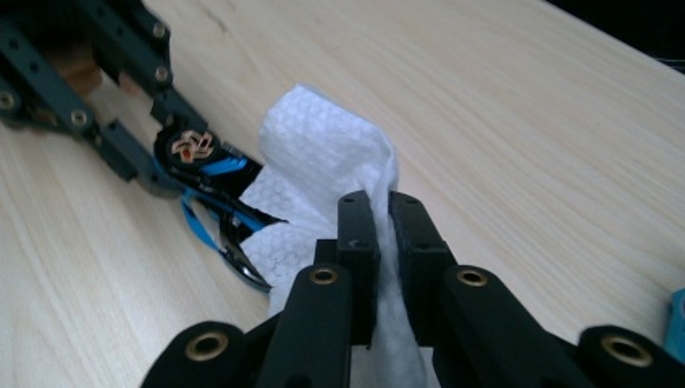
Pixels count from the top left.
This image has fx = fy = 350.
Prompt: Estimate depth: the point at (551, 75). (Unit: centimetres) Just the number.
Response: 31.8

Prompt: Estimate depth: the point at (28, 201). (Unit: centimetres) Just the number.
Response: 19.3

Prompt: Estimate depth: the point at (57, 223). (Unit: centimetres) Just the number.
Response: 18.8

